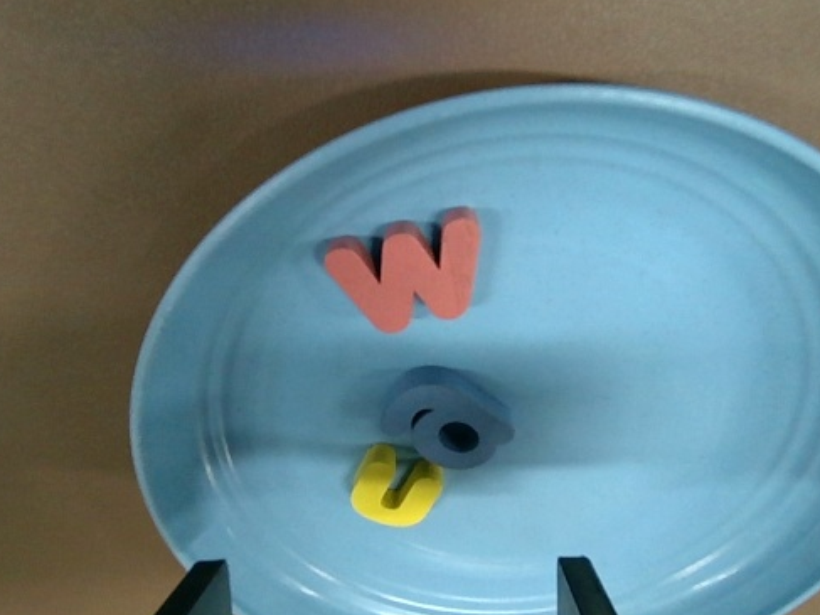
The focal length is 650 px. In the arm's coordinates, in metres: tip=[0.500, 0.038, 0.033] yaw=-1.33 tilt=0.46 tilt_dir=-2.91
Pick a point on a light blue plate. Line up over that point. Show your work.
Light blue plate: at (701, 326)
Where the gripper would land: (399, 494)
Error right in the image ≈ 0.078 m
Error up in the image ≈ 0.051 m
Image right, in the arm's axes = (cos(yaw), sin(yaw)) = (cos(-1.33), sin(-1.33)) = (0.238, -0.971)
Image up, in the arm's axes = (-sin(yaw), cos(yaw)) = (0.971, 0.238)
Move = error right × image right + error up × image up = 0.078 × (0.238, -0.971) + 0.051 × (0.971, 0.238) = (0.068, -0.064) m
Target = tip + move = (0.500, 0.038) + (0.068, -0.064) = (0.568, -0.026) m
Length of the move = √(0.068² + (-0.064)²) = 0.093 m
Lined up before moving (within 0.02 m)? 0.093 ≥ 0.02, so no
